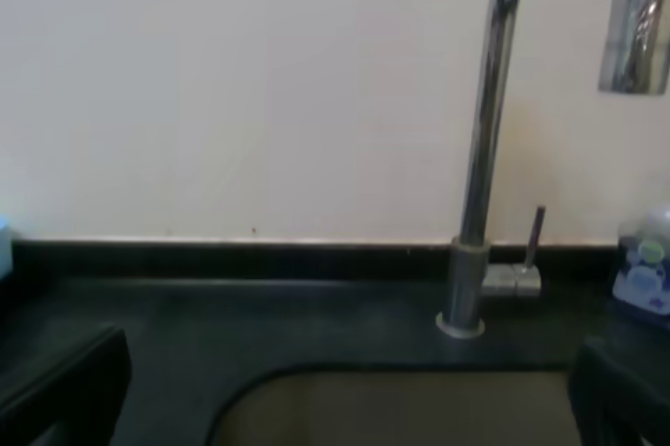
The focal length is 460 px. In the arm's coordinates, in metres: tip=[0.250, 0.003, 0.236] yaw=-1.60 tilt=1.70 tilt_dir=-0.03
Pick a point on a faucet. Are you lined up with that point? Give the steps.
Faucet: at (656, 2)
Spot straight below the gripper: below the image
Error right in the image: about 0.117 m
Error up in the image: about 0.111 m
Image right, in the arm's axes = (cos(yaw), sin(yaw)) = (cos(-1.60), sin(-1.60)) = (-0.029, -1.000)
Image up, in the arm's axes = (-sin(yaw), cos(yaw)) = (1.000, -0.029)
Move = error right * image right + error up * image up = 0.117 * (-0.029, -1.000) + 0.111 * (1.000, -0.029) = (0.108, -0.120) m
Target = tip + move = (0.250, 0.003) + (0.108, -0.120) = (0.358, -0.117) m
Distance to move = sqrt(0.108^2 + (-0.120)^2) = 0.161 m
Lined up (within 0.02 m)? 0.161 >= 0.02, so no
